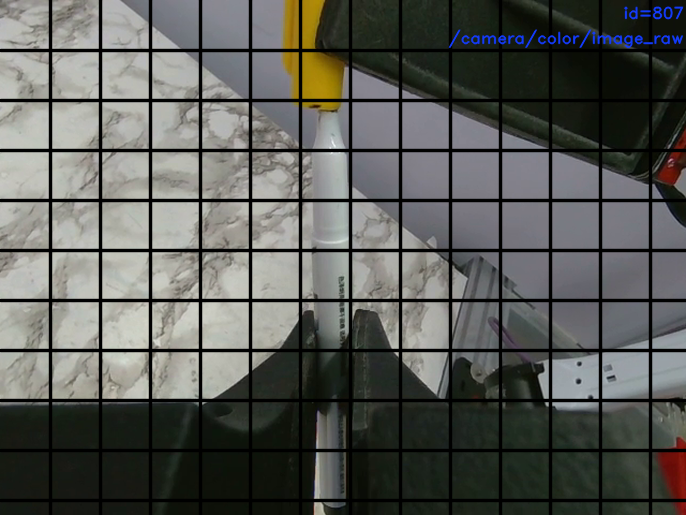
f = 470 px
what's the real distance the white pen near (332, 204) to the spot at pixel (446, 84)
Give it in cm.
~3.6 cm
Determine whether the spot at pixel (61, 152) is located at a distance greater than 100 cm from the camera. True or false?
false
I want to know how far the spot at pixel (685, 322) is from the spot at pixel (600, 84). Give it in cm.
~76.4 cm
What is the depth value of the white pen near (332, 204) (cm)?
~11.0 cm
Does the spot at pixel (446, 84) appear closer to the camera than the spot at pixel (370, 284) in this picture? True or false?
true
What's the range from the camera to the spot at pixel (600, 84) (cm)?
~11.1 cm
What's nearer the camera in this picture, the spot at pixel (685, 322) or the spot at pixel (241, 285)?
the spot at pixel (241, 285)
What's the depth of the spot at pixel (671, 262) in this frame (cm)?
~66.2 cm
